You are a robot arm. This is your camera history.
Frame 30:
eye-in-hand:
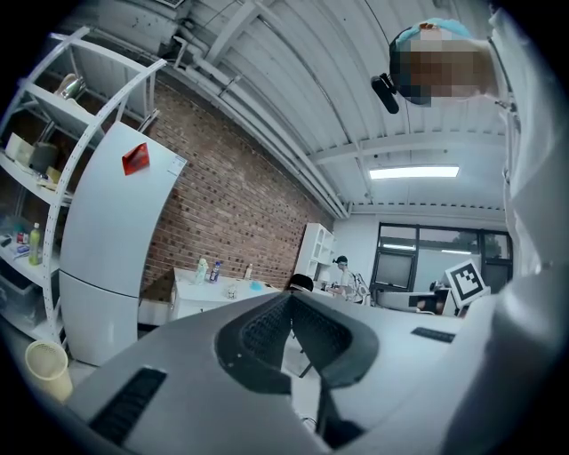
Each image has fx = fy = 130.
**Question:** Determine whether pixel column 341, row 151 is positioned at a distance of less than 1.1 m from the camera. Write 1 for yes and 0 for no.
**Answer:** 0

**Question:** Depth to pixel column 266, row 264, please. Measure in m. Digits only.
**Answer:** 1.90

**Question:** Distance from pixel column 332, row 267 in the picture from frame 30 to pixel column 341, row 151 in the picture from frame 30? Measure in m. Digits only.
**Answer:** 2.26

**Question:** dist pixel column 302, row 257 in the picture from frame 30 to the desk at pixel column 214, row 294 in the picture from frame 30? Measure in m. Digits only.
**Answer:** 1.61

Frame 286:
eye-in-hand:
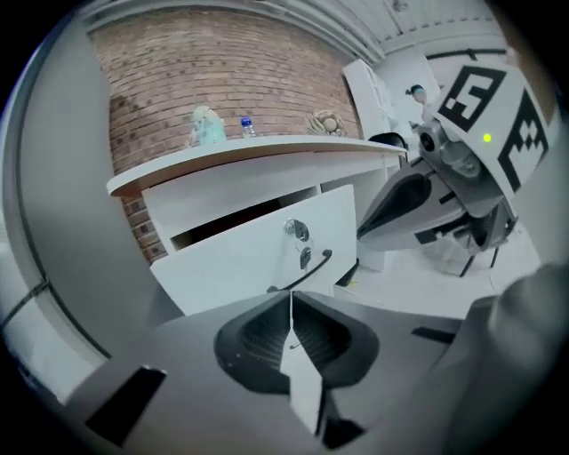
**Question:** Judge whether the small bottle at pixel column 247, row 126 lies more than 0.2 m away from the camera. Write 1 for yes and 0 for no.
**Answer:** 1

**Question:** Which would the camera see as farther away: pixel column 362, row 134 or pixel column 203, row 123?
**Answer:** pixel column 362, row 134

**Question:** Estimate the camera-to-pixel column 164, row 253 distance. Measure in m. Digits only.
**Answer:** 0.55

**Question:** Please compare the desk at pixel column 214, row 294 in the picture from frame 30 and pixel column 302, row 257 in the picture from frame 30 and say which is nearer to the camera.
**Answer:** desk at pixel column 214, row 294 in the picture from frame 30

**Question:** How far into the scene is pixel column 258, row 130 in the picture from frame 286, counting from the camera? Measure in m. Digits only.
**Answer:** 0.71

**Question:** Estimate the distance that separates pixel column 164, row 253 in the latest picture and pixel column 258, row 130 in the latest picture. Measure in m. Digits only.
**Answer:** 0.87

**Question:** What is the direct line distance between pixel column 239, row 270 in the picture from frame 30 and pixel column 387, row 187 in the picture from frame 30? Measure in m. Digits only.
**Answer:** 2.92

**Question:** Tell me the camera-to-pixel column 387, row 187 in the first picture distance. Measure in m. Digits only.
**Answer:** 2.19

